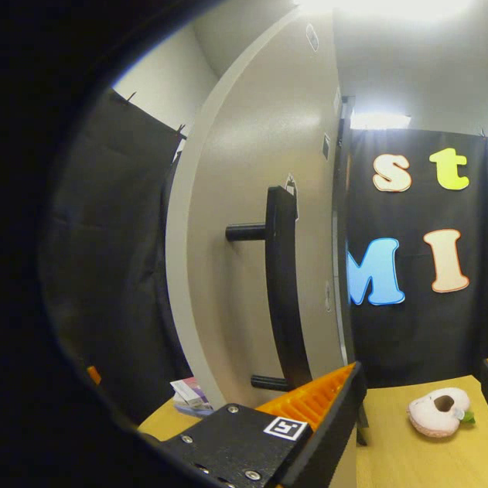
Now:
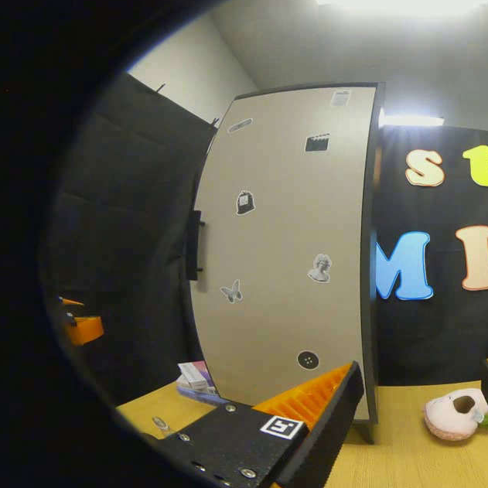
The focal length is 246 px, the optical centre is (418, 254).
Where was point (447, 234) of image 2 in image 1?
[415, 239]
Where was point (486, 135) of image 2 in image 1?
[452, 138]
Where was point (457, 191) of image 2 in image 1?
[424, 195]
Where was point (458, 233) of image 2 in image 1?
[426, 237]
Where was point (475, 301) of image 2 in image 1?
[445, 303]
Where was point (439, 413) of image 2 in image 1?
[423, 412]
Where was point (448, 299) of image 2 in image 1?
[419, 302]
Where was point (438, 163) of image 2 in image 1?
[405, 168]
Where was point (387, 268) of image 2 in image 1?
[359, 275]
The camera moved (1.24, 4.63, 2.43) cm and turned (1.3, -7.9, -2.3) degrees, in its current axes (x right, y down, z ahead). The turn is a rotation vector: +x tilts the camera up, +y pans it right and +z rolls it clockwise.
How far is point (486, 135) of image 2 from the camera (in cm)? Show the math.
Same point in image 1: (452, 138)
Lens distortion: too large to triangulate
Depth by eye: about 116.7 cm
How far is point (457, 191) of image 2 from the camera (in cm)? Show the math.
Same point in image 1: (424, 195)
Lens distortion: too large to triangulate
Depth by eye: about 105.8 cm
